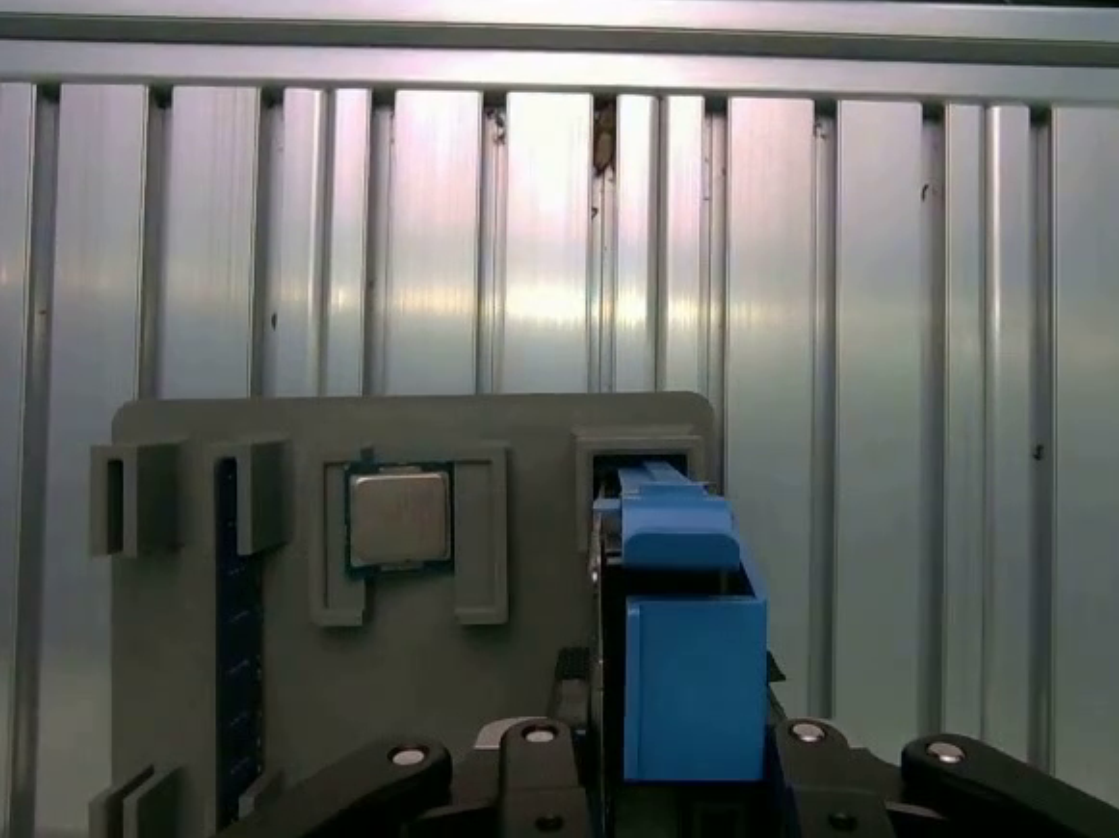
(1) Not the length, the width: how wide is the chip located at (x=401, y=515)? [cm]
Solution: It measures about 3.2 cm.
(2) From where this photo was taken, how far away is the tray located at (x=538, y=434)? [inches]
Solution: That's 10.3 in.
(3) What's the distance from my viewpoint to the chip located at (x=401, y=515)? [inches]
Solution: The camera is 10.0 in from the chip located at (x=401, y=515).
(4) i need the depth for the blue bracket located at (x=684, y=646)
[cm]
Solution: It's roughly 11.1 cm from the lens.
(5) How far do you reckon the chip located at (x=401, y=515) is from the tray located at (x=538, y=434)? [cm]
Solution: roughly 5.3 cm
